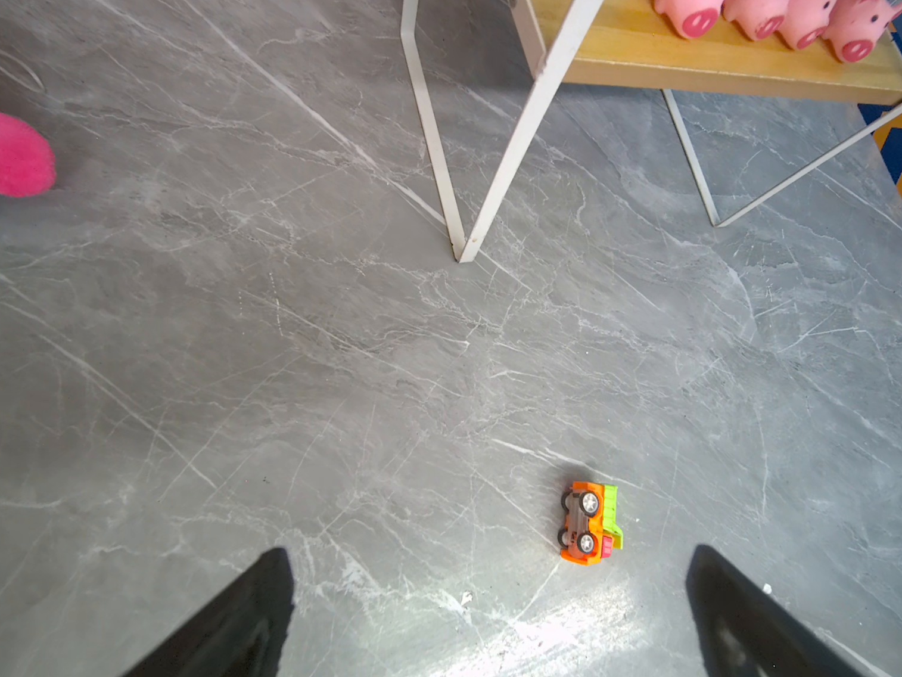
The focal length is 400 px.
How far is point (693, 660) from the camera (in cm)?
28.5
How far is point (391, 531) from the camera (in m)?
0.244
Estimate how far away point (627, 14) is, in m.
0.185
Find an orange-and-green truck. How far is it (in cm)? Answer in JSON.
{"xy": [591, 535], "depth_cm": 25.4}
